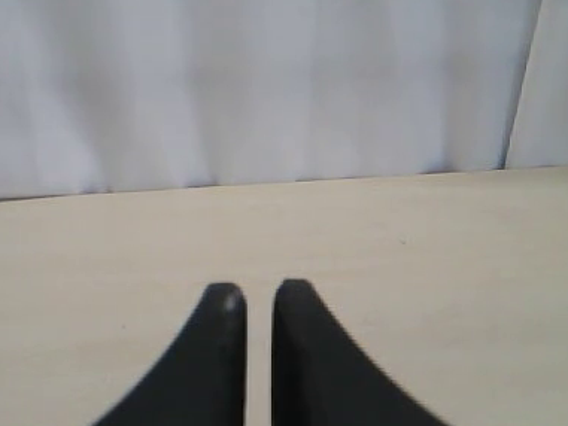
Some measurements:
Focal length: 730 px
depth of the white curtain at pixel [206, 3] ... 0.62 meters
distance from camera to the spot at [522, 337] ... 0.49 meters
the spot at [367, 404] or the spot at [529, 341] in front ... The spot at [367, 404]
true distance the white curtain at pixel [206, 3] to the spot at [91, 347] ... 0.31 meters
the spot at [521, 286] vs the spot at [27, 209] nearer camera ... The spot at [521, 286]
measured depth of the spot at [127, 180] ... 0.69 meters
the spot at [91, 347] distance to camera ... 0.48 meters
